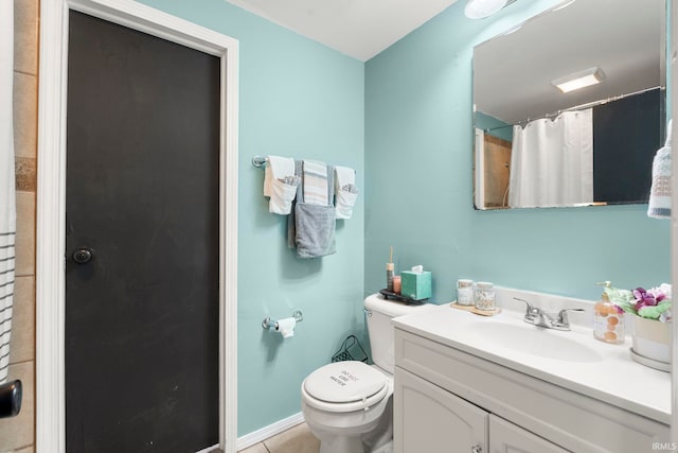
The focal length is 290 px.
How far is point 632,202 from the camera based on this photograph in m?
0.97

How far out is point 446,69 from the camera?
4.99 feet

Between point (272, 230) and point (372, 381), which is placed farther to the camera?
point (272, 230)

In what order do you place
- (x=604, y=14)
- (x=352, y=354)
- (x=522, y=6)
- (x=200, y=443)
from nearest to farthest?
(x=604, y=14), (x=522, y=6), (x=200, y=443), (x=352, y=354)

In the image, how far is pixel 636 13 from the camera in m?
0.99

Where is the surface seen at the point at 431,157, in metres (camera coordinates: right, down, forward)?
(0.51, -0.38, 1.59)

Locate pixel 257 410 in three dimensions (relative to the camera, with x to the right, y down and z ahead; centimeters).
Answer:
(-44, 99, 156)

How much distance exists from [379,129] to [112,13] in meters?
1.42

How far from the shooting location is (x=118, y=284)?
4.15 feet

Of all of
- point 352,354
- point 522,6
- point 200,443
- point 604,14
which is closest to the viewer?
point 604,14

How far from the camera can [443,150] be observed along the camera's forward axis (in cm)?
154

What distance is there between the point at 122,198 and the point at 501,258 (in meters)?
1.70

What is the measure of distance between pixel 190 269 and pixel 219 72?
103cm

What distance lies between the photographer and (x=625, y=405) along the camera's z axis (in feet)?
2.05

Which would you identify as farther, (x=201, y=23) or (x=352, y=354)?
(x=352, y=354)

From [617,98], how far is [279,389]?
2.00 metres

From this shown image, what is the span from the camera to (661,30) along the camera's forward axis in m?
0.93

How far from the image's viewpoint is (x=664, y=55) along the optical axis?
921mm

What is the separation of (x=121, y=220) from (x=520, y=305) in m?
1.77

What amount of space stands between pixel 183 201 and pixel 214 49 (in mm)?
780

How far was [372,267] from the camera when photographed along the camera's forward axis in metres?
1.95

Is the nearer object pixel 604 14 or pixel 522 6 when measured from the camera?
pixel 604 14

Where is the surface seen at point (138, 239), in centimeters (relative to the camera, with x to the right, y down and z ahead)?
(-91, 6, 131)
